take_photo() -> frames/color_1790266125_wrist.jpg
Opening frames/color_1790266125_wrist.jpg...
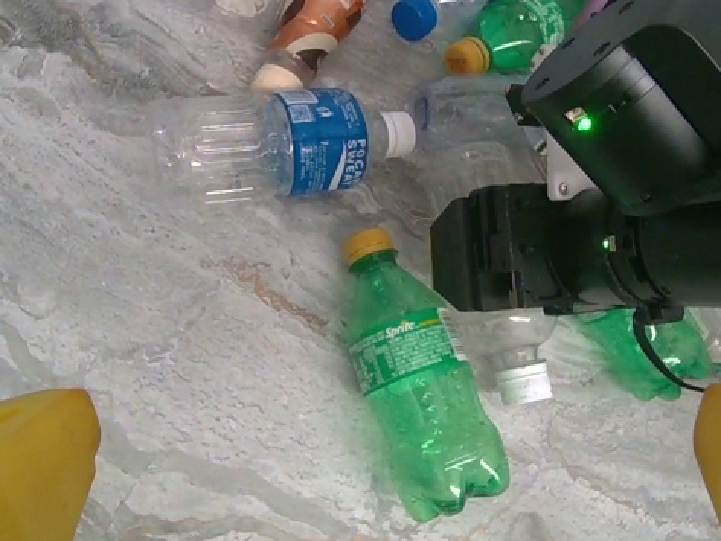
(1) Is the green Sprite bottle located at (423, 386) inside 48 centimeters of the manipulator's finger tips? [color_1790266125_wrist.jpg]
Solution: yes
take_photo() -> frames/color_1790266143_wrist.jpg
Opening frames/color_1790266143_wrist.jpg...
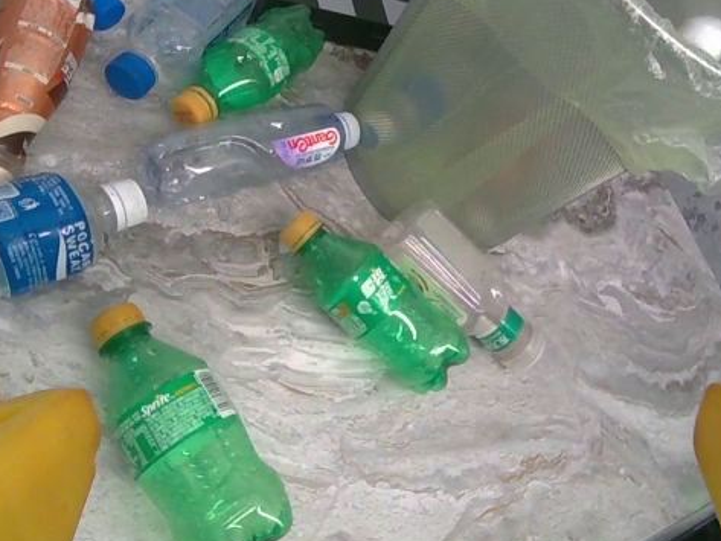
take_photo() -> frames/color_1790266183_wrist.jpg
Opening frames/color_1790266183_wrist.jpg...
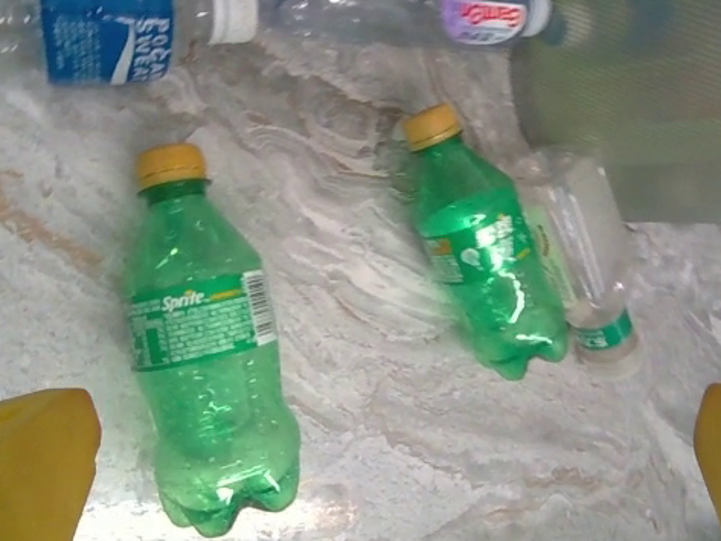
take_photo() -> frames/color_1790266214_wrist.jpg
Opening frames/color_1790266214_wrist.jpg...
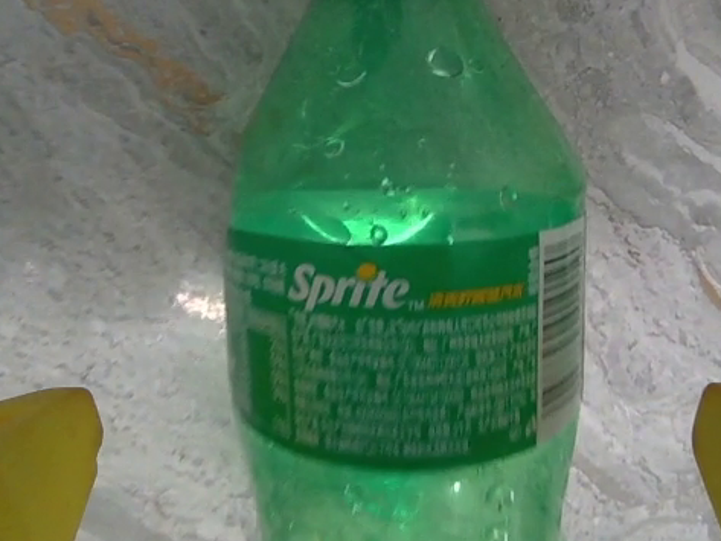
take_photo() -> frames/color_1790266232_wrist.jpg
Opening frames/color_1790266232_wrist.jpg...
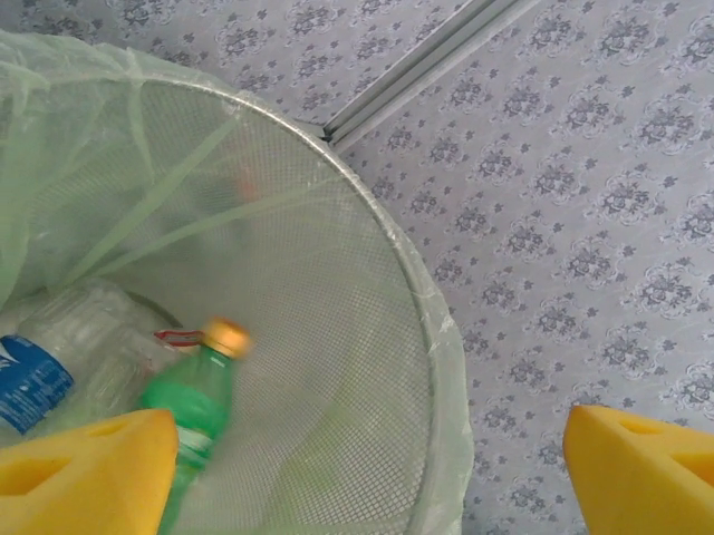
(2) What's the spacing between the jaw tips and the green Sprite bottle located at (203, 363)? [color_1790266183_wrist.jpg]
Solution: approx. 16.2 centimeters
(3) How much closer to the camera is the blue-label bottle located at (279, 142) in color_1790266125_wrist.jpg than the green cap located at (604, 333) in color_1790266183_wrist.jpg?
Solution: 5.8 centimeters
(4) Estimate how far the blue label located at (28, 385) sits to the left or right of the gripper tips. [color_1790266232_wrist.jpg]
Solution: 23.8 centimeters to the left
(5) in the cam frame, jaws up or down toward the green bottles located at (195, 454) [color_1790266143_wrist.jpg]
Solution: down
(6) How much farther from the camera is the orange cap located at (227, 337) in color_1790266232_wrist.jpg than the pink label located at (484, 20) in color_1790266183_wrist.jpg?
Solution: 5.3 centimeters
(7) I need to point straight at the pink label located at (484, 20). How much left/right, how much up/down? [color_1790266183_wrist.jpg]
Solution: 5.1 centimeters to the right; 1.5 centimeters up
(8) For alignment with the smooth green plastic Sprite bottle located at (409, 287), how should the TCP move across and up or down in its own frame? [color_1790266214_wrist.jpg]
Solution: 0.2 centimeters to the right; 2.9 centimeters up
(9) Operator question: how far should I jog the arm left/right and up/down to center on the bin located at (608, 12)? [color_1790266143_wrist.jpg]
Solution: 11.7 centimeters to the right; 2.2 centimeters up
